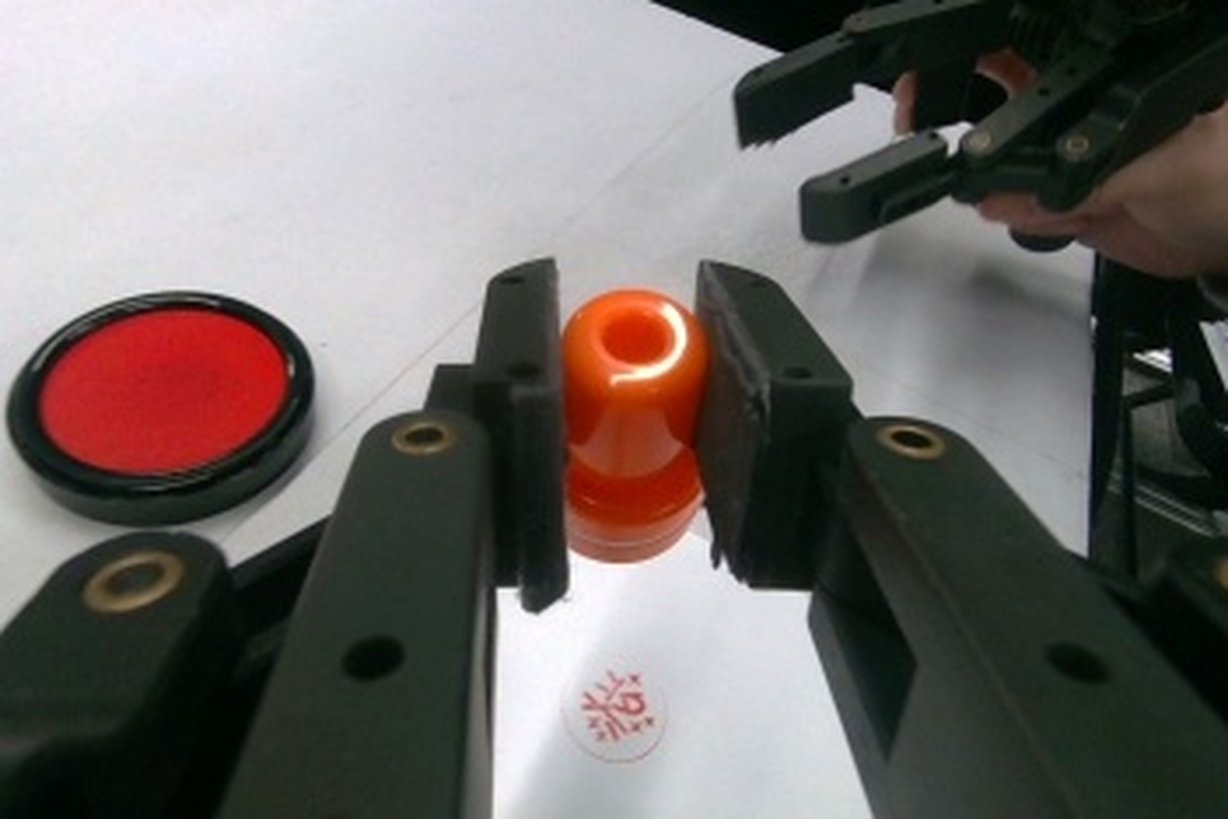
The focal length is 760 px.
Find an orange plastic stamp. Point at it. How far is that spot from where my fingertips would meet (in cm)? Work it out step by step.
Where the fingertips would meet: at (607, 366), depth ≈ 10.8 cm
Orange plastic stamp: at (631, 337), depth ≈ 10.1 cm
Ahead = object depth - fingertip depth = 10.1 - 10.8 = -0.7 cm
Right of the fingertips ≈ 0.3 cm
Down from the fingertips ≈ -0.4 cm
Straight-line distance = √(ahead² + right² + down²) = √((-0.7)² + 0.3² + (-0.4)²) = 0.9 cm
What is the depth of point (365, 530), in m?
0.063
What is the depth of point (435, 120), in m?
0.322
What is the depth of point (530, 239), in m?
0.277
